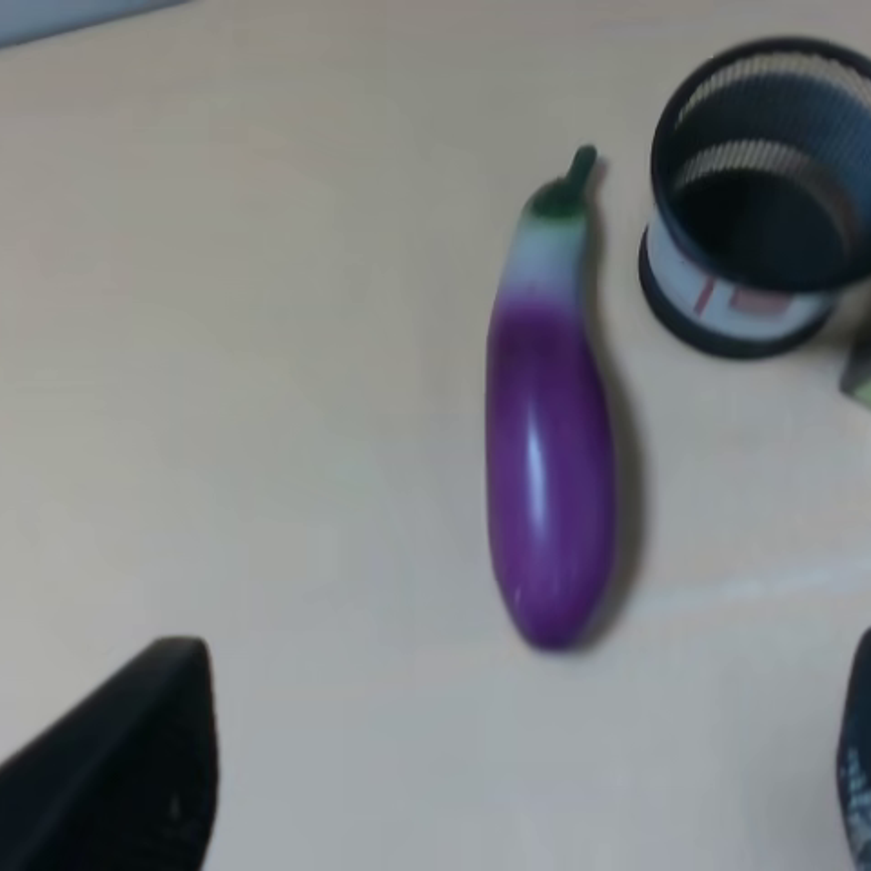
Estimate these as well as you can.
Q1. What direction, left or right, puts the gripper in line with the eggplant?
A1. right

